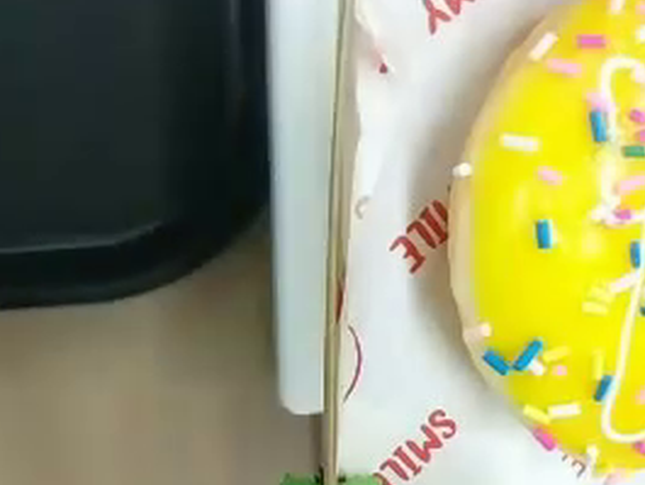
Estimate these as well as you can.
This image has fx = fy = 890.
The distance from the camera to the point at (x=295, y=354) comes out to 247 millimetres.
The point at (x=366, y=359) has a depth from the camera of 168 millimetres.
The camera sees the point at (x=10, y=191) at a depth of 242 millimetres.
